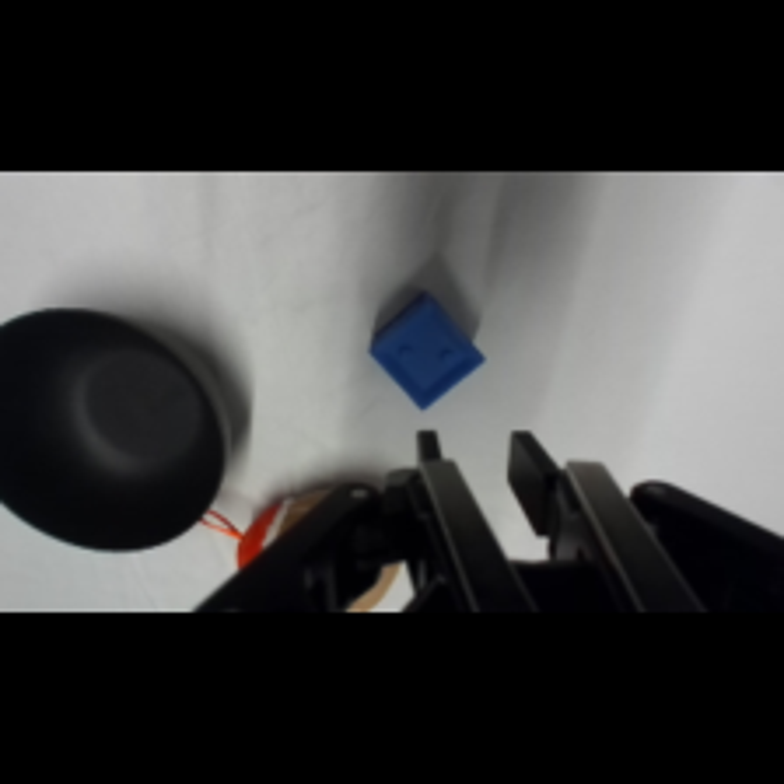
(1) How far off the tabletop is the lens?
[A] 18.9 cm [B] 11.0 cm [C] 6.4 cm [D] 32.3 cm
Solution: D
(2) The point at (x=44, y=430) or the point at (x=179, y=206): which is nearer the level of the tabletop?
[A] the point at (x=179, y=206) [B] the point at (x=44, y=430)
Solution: A
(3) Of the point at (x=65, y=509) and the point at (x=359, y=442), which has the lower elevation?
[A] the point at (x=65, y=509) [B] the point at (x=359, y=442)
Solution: B
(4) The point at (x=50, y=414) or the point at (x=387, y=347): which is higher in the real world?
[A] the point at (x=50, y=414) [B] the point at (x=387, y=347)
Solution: B
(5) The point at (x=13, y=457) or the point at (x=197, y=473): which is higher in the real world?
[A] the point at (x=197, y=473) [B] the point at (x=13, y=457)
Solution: B
